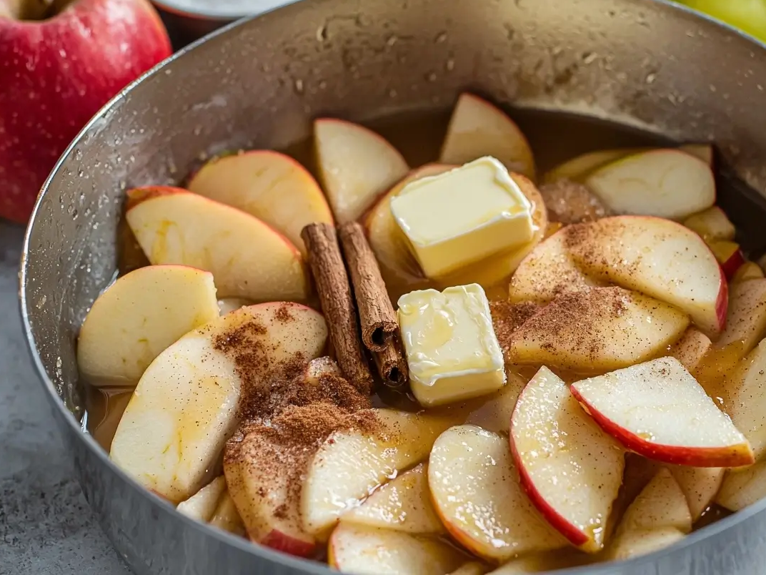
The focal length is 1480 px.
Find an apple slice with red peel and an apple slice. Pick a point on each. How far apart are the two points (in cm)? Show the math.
Apple slice with red peel: at (564, 460), depth ≈ 41.1 cm
Apple slice: at (206, 392), depth ≈ 43.5 cm
Gap in the image plane ≈ 10.5 cm
Depth gap = 43.5 - 41.1 = 2.4 cm
Distance = √(gap in the image plane² + depth gap²) = √(10.5² + 2.4²) = 10.8 cm
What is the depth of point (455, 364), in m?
0.430
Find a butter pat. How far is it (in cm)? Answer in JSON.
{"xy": [462, 217], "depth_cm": 46.6}
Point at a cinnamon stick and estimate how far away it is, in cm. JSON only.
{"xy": [337, 302], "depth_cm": 45.7}
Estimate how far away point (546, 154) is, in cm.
53.0
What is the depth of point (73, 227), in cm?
46.9
